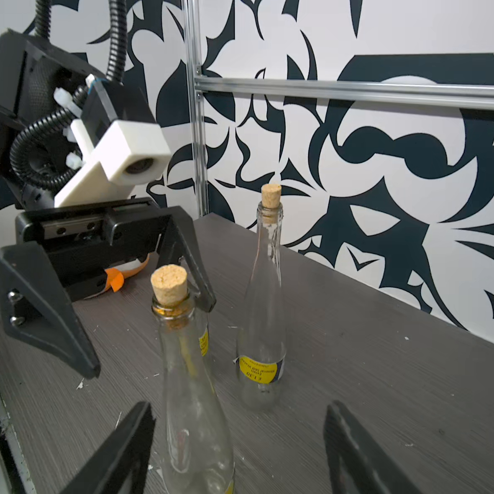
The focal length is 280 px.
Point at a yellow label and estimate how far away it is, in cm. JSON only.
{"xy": [262, 372], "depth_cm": 38.0}
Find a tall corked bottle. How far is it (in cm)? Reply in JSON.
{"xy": [262, 331], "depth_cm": 35.5}
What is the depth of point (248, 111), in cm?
79.1
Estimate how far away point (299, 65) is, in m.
0.639
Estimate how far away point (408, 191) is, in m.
0.597
